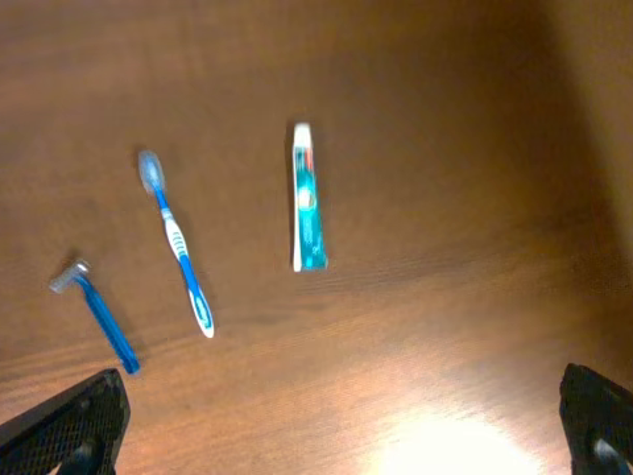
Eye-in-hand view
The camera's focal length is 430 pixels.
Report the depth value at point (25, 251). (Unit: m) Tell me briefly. Depth: 0.411 m.
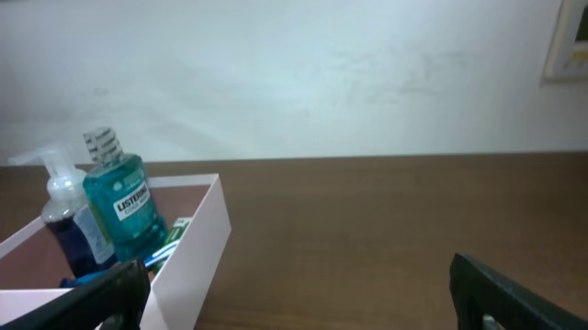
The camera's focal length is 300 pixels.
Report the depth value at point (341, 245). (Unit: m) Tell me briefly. Depth: 0.385 m.
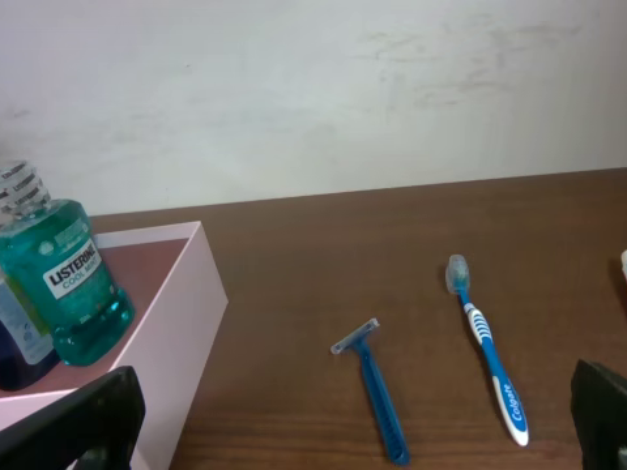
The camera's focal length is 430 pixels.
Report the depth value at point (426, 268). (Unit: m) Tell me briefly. Depth: 0.429 m.
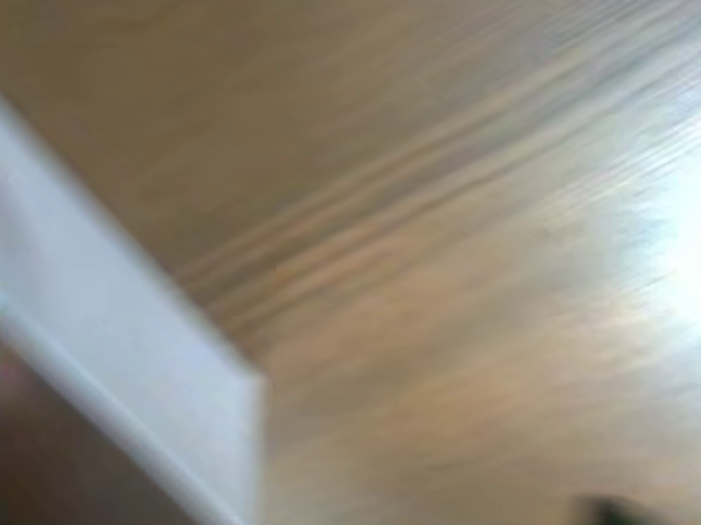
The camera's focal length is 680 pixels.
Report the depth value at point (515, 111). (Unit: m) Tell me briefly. Depth: 0.249 m.
